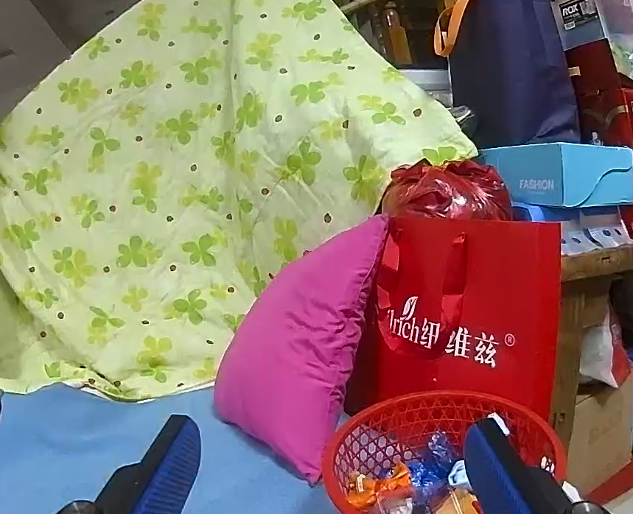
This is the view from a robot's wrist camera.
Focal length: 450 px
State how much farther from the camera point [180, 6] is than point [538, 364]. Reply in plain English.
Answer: 802 millimetres more distance.
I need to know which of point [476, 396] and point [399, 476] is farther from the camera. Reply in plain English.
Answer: That's point [476, 396].
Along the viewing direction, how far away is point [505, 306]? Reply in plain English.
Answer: It's about 474 millimetres away.
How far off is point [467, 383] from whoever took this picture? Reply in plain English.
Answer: Looks like 516 millimetres.
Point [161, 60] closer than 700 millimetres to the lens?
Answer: no
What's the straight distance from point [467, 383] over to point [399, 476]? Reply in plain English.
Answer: Looks like 166 millimetres.
